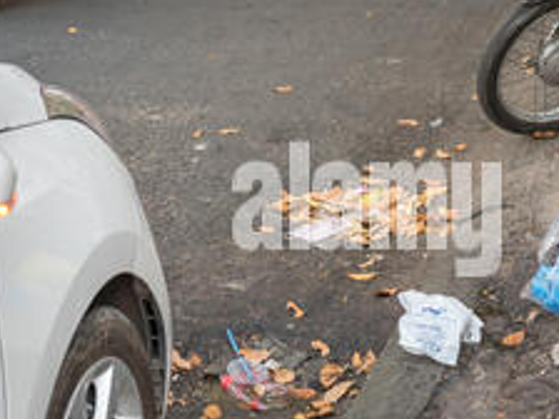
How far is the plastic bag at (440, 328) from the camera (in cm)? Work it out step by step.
Opposite edges: (397, 328), (482, 328)
Real size ≈ 27.1 cm
Size in the image = 482 - 397 = 85 px
Focal length ≈ 1380 px
Depth = focal length × real size / size in the image = 1380 × 27.1 / 85 = 440.0 cm
